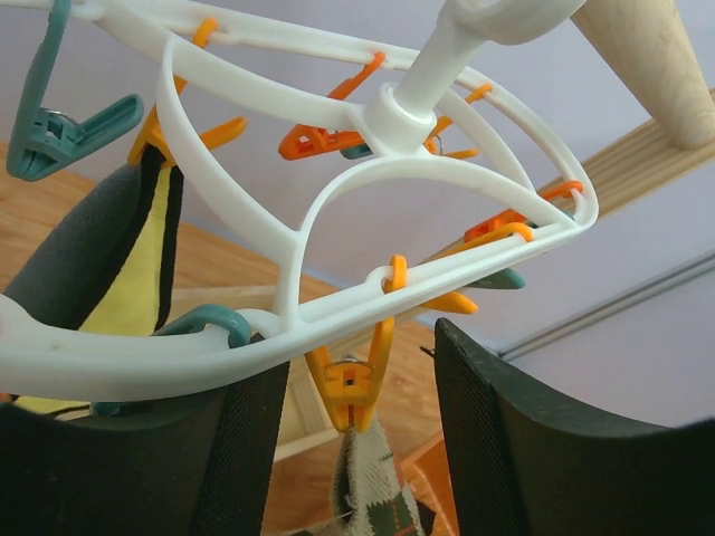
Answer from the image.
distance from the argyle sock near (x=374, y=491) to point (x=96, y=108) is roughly 0.564 m
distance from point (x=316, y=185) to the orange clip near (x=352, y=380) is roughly 0.512 m
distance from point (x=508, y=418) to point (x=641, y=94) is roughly 0.225 m
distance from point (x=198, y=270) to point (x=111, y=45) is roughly 0.302 m
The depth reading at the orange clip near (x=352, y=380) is 0.154 m.
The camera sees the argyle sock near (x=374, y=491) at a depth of 0.166 m.
